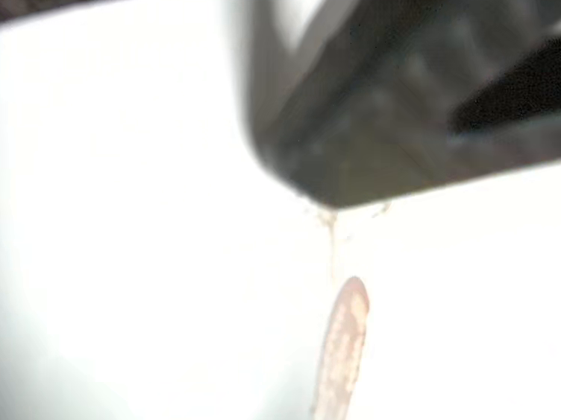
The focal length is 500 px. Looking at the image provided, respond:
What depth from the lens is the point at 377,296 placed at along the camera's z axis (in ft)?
0.40

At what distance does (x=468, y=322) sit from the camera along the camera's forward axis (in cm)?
13.6

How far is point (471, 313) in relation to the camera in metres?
0.14

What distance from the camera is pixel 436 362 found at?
132 millimetres

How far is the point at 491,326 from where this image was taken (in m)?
0.14

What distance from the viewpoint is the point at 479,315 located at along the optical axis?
0.450 ft

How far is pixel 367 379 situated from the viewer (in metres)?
0.12
